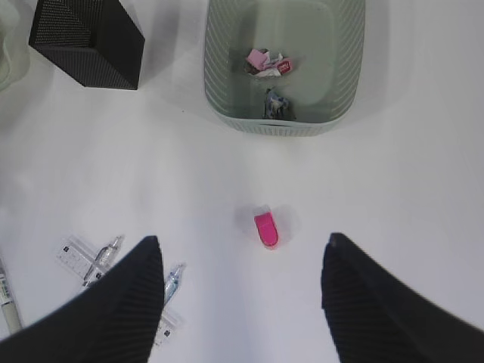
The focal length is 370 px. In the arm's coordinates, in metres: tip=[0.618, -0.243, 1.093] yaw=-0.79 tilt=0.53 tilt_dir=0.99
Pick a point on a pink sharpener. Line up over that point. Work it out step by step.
Pink sharpener: at (265, 221)
Going straight down, the gripper lands at: (267, 214)
Error right in the image ~ -0.002 m
Error up in the image ~ -0.006 m
Image right, in the arm's axes = (cos(yaw), sin(yaw)) = (cos(-0.79), sin(-0.79)) = (0.704, -0.710)
Image up, in the arm's axes = (-sin(yaw), cos(yaw)) = (0.710, 0.704)
Move = error right * image right + error up * image up = -0.002 * (0.704, -0.710) + (-0.006) * (0.710, 0.704) = (-0.006, -0.003) m
Goal = tip + move = (0.618, -0.243) + (-0.006, -0.003) = (0.612, -0.246) m
Length of the move = sqrt((-0.006)**2 + (-0.003)**2) = 0.007 m
Already lined up (within 0.02 m)? 0.007 < 0.02, so yes
